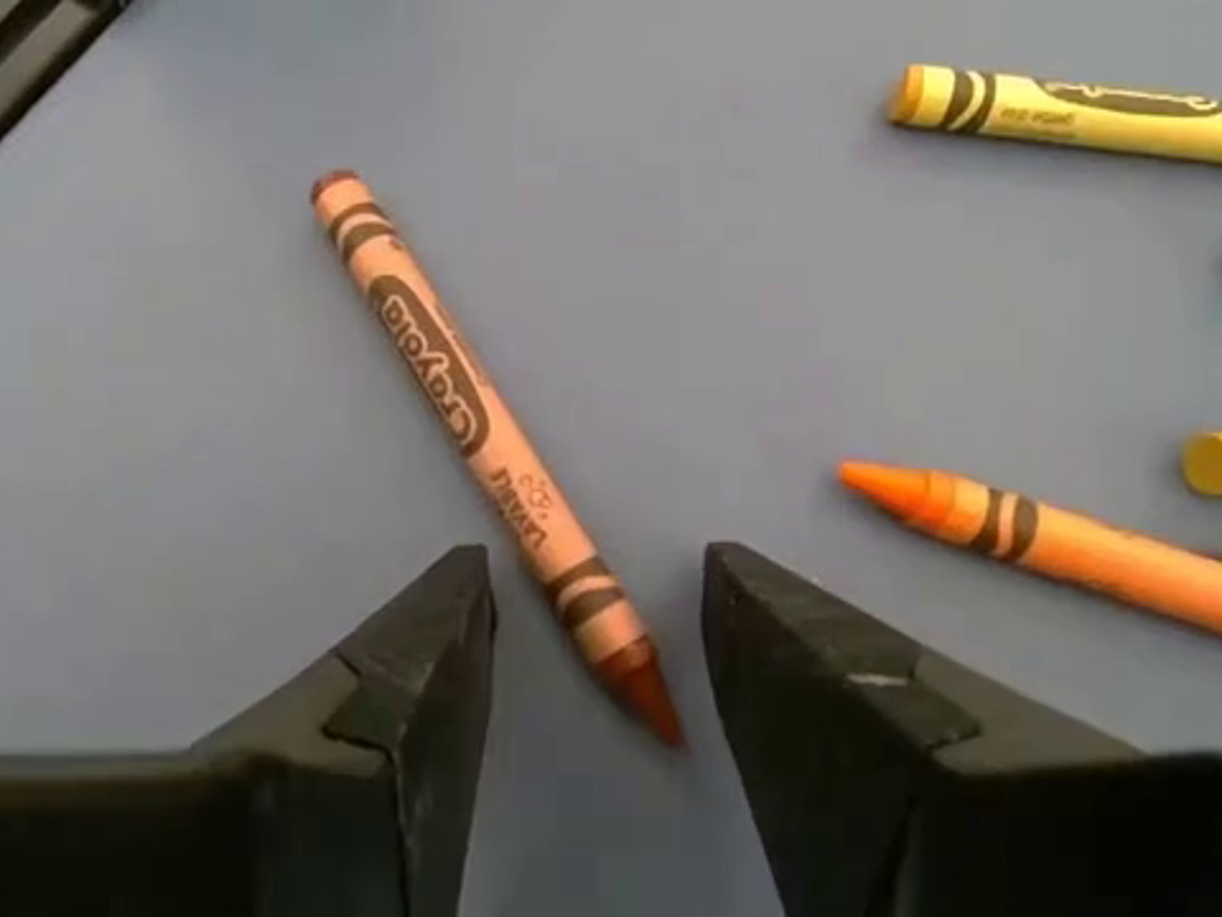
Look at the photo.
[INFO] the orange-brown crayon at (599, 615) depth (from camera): 3.7 in
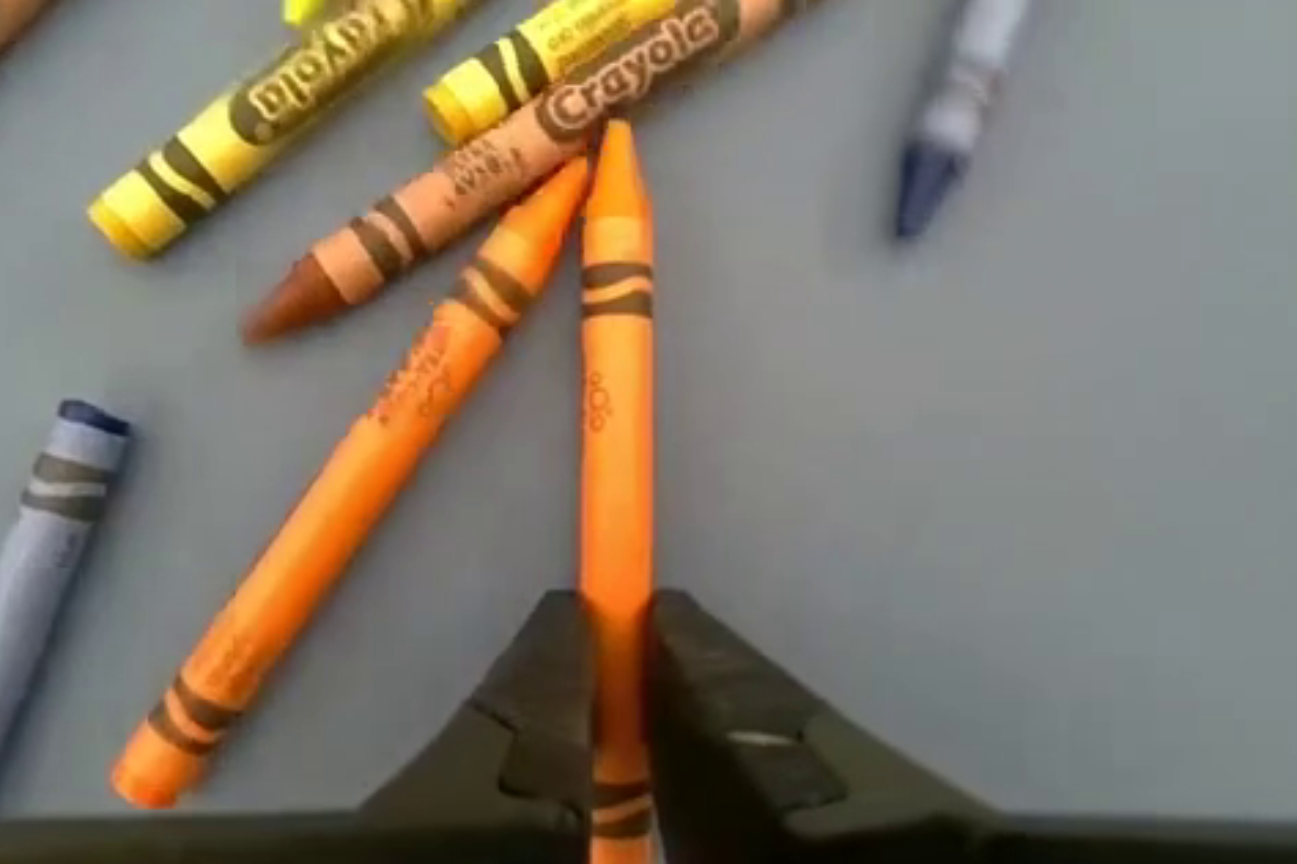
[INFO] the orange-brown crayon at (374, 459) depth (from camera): 4.1 in
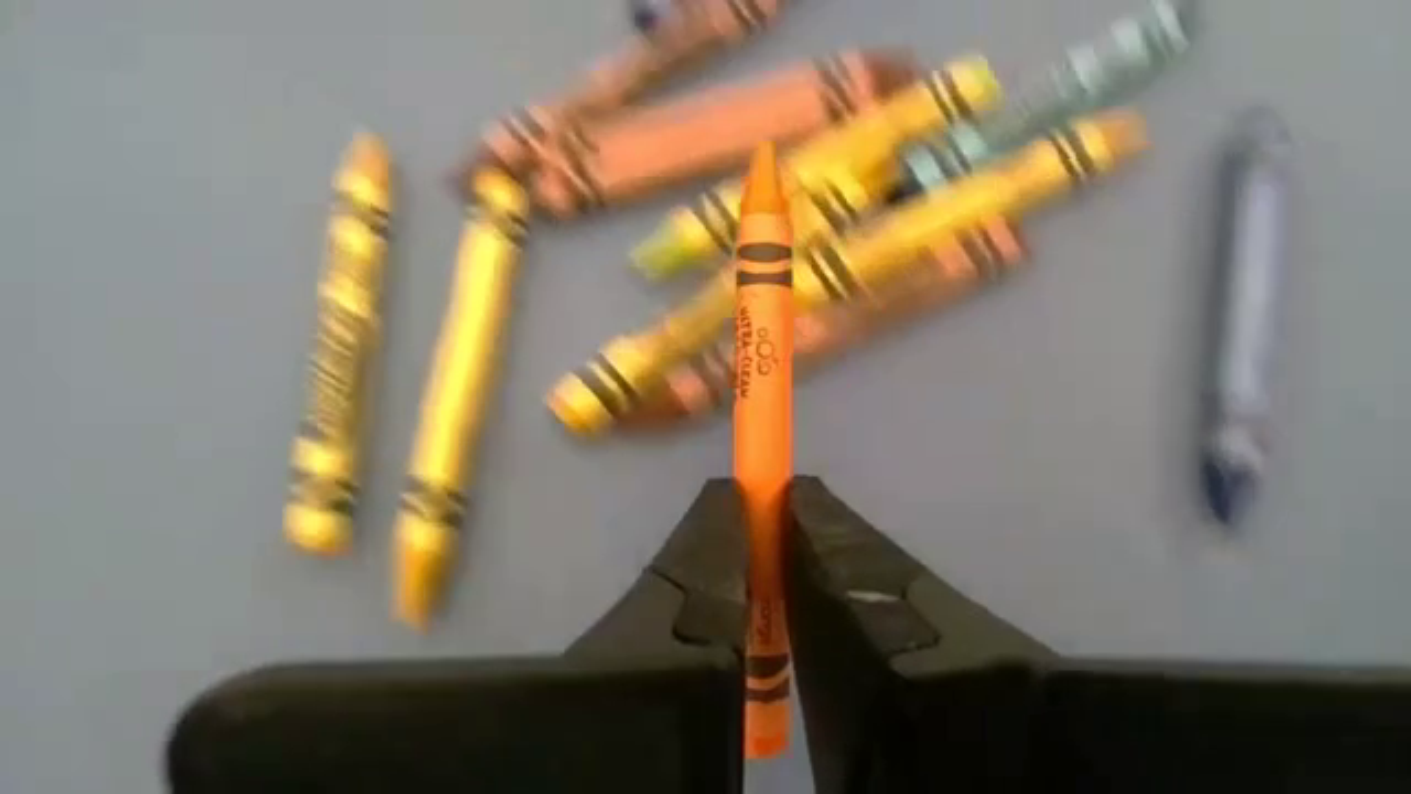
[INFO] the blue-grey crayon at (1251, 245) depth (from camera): 5.7 in
